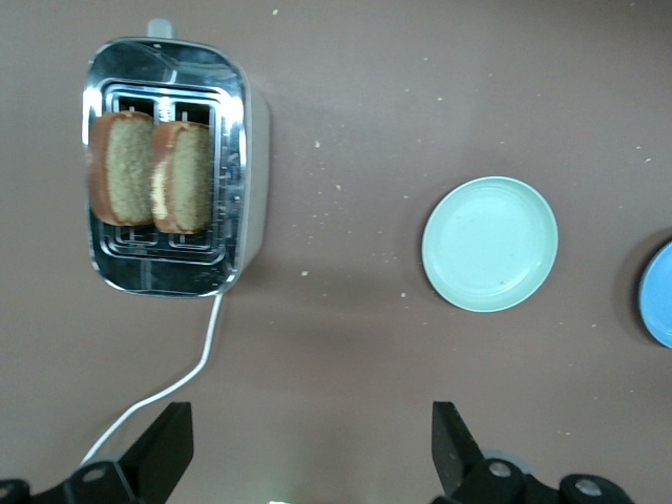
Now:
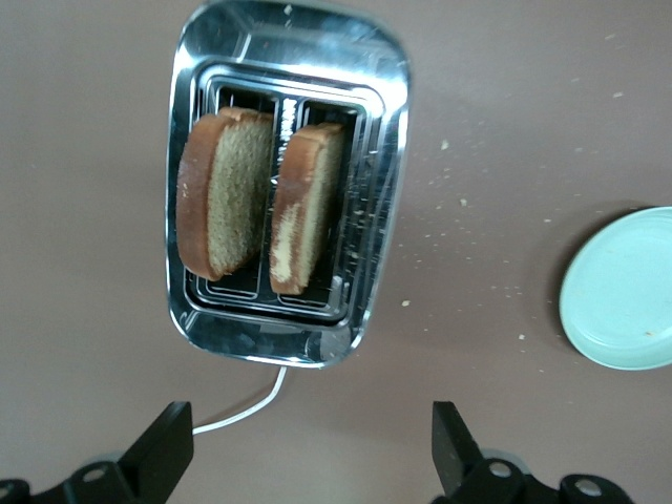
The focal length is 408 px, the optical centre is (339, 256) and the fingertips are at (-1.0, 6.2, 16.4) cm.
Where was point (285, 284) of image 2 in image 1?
[164, 221]
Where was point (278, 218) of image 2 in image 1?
[152, 172]
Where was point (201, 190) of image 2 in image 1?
[99, 157]
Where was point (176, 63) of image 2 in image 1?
[87, 83]
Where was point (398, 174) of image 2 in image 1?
[244, 147]
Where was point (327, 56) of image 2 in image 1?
[185, 73]
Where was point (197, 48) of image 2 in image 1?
[101, 73]
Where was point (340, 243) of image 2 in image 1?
[212, 200]
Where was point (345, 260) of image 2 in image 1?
[216, 212]
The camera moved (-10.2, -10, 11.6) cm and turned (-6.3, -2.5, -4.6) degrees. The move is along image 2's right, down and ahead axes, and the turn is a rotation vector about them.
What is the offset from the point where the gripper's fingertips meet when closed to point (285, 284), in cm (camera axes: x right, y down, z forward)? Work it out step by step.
In image 1: (164, 221)
Lens distortion: small
Corrected for the turn = (164, 221) rotated by (6.3, 2.5, 4.6) degrees = (187, 163)
Disparity in y = 163 − 284 = -121 px
Pixels from centre = 163 − 256 = -93 px
Depth = (focal length × move down − pixels from centre × move ahead) ÷ disparity = (408 × (-10) − (-93) × 11.6) ÷ (-121) = (-4080 − (-1078.8)) ÷ (-121) = -3001.2 ÷ (-121) = 24.8 cm
Right of the camera = (x − centre x) × depth ÷ focal length = (285 − 339) × 24.8 ÷ 408 = -3.3 cm
Down from the camera = (y − centre y) × depth ÷ focal length = (284 − 256) × 24.8 ÷ 408 = 1.7 cm
Offset = (right, down, depth) − fingertips = (-3.3, 1.7, 24.8) − (-1.0, 6.2, 16.4) = (-2.3, -4.5, 8.4) cm
Between the fingers? no
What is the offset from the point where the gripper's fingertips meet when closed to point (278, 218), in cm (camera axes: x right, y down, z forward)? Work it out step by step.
In image 1: (152, 172)
Lens distortion: small
Corrected for the turn = (152, 172) rotated by (6.3, 2.5, 4.6) degrees = (177, 112)
Disparity in y = 112 − 218 = -106 px
Pixels from centre = 112 − 256 = -144 px
Depth = (focal length × move down − pixels from centre × move ahead) ÷ disparity = (408 × (-10) − (-144) × 11.6) ÷ (-106) = (-4080 − (-1670.4)) ÷ (-106) = -2409.6 ÷ (-106) = 22.7 cm
Right of the camera = (x − centre x) × depth ÷ focal length = (278 − 339) × 22.7 ÷ 408 = -3.4 cm
Down from the camera = (y − centre y) × depth ÷ focal length = (218 − 256) × 22.7 ÷ 408 = -2.1 cm
Offset = (right, down, depth) − fingertips = (-3.4, -2.1, 22.7) − (-1.0, 6.2, 16.4) = (-2.4, -8.3, 6.3) cm
Between the fingers? no
